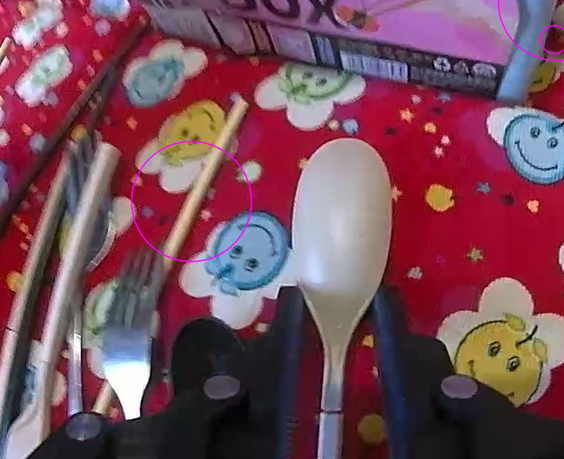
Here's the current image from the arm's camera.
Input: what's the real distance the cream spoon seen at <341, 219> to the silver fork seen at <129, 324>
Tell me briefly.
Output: Best guess: 8.2 centimetres.
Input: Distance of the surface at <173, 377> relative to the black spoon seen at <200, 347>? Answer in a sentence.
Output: It comes to 1.3 centimetres.
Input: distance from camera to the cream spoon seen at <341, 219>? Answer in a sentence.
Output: I'd estimate 12.5 centimetres.
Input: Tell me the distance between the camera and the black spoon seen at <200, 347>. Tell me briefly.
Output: Maybe 13.3 centimetres.
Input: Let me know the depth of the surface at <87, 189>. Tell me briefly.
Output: Roughly 17.0 centimetres from the viewpoint.
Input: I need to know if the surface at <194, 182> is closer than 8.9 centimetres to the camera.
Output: no
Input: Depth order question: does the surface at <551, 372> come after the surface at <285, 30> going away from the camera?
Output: no
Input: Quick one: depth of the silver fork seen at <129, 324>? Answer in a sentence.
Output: It's roughly 15.1 centimetres from the lens.
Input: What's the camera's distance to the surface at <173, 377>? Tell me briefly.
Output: Roughly 13.4 centimetres.
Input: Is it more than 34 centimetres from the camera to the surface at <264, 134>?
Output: no
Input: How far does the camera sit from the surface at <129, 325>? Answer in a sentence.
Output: It's roughly 15.1 centimetres from the lens.
